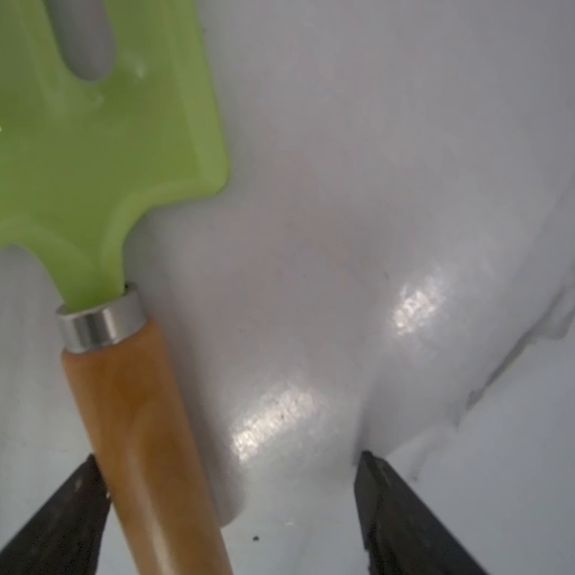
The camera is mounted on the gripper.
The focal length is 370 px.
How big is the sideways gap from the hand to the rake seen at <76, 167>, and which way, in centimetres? Just about 3.3 centimetres left.
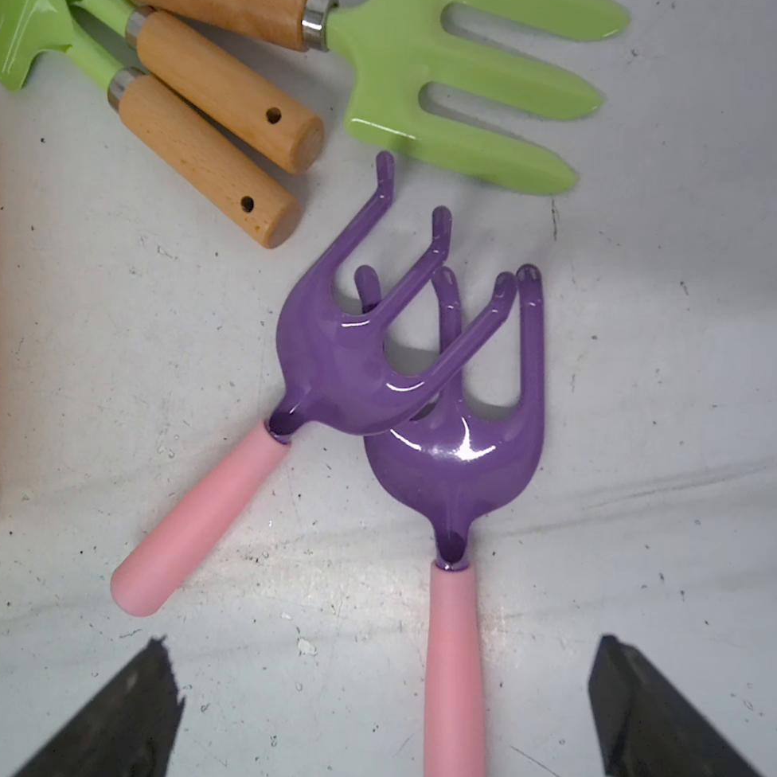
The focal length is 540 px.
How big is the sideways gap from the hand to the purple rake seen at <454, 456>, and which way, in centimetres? Just about 2.4 centimetres right.
